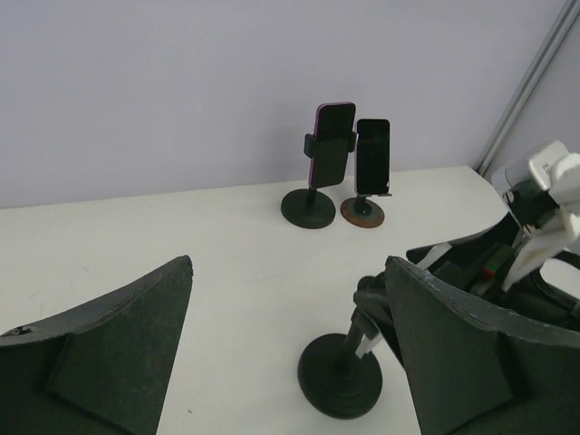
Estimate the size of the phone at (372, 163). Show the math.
Physical span: about 14.3 cm
Endpoints: (372, 119), (372, 195)
Span in the image = 195 - 119 = 76 px
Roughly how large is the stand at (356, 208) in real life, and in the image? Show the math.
Physical span: about 9.0 cm
Endpoints: (343, 201), (381, 223)
Span in the image = sqrt((381 - 343)^2 + (223 - 201)^2) = 44 px
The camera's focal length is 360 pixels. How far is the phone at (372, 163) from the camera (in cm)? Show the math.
Depth = focal length * physical span / span in the image = 360 * 14.3 / 76 = 67.7 cm
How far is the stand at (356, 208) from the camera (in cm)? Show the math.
Depth = focal length * physical span / span in the image = 360 * 9.0 / 44 = 73.6 cm
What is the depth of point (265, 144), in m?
0.72
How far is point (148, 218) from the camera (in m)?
0.65
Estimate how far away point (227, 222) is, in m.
0.67
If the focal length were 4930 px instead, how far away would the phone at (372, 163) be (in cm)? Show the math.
Depth = focal length * physical span / span in the image = 4930 * 14.3 / 76 = 927.6 cm
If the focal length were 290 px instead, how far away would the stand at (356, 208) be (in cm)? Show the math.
Depth = focal length * physical span / span in the image = 290 * 9.0 / 44 = 59.3 cm
